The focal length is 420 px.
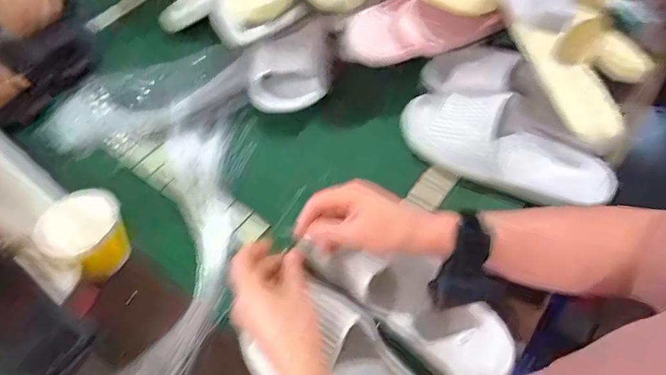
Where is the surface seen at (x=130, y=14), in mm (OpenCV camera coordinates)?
(-373, -318, 780)

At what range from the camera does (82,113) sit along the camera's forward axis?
0.588 metres

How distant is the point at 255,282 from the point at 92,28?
632mm

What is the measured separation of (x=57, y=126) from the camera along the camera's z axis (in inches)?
22.92

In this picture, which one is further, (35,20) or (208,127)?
(35,20)

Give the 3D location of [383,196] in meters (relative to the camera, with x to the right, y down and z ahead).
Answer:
(0.050, 0.009, 0.422)

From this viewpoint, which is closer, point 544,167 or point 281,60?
point 544,167

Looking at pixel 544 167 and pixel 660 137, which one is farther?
pixel 660 137

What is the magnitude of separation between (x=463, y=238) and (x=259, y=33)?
370 mm

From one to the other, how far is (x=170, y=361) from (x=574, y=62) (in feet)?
2.027

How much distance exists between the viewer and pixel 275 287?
0.392 m

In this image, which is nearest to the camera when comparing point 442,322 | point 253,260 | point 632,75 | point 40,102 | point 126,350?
point 253,260

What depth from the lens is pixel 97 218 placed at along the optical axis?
45.9cm

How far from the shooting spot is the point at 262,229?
1.662ft

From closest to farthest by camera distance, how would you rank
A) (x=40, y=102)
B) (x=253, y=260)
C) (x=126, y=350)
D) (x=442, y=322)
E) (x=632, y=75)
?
(x=253, y=260) < (x=442, y=322) < (x=126, y=350) < (x=632, y=75) < (x=40, y=102)

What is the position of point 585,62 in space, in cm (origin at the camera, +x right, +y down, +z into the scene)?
(34.2, -16.9, 57.4)

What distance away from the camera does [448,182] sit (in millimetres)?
547

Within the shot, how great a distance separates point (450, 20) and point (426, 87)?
9.6 cm

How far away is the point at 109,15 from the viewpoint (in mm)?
754

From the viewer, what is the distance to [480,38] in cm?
60.2

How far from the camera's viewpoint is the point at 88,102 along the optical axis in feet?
1.929

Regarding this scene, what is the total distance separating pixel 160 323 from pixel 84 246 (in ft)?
0.456

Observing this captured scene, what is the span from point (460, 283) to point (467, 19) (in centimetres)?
36.9
